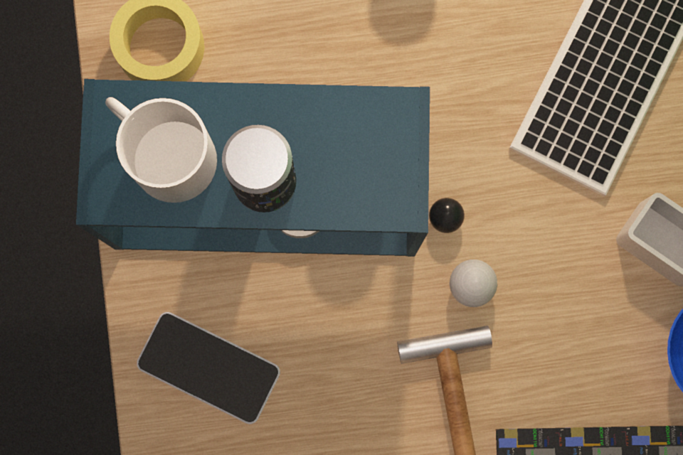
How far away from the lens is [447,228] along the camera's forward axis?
1382 mm

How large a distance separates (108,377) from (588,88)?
114.6 cm

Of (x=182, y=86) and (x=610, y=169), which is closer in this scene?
(x=182, y=86)

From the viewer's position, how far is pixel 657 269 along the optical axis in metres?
1.398

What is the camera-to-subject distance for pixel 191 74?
1431 mm

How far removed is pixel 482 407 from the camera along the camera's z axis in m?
1.385

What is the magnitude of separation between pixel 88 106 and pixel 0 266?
1075 millimetres

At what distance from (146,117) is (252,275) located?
0.306 meters

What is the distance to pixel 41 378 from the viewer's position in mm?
2174

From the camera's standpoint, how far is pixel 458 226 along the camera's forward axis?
54.56 inches

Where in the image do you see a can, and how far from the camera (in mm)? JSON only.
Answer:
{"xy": [260, 168], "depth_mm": 1086}

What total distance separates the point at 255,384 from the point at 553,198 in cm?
42.7

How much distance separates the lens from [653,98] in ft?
4.682

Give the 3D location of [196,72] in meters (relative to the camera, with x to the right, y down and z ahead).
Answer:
(-0.181, -0.193, 1.442)

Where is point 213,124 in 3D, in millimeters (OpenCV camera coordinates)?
(-135, -108, 1217)

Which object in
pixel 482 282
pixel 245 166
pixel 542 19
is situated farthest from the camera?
pixel 542 19

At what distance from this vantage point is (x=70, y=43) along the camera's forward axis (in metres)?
2.266

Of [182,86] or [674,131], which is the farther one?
[674,131]
